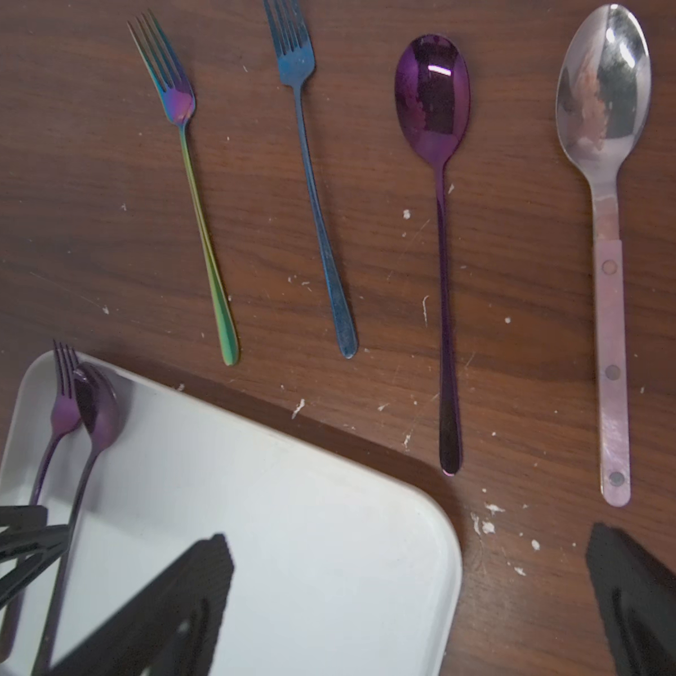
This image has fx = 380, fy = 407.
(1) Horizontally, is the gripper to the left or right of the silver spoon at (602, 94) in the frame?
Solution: left
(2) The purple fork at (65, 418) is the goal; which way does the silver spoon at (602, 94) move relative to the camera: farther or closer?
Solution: farther
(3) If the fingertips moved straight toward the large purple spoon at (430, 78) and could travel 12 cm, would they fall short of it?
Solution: Yes
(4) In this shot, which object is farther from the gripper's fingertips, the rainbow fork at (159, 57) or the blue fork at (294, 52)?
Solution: rainbow fork
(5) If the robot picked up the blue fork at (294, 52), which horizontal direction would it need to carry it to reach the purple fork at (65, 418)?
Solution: left
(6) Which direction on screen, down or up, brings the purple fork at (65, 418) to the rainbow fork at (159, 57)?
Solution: up
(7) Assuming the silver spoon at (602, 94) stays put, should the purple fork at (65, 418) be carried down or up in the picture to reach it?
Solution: up
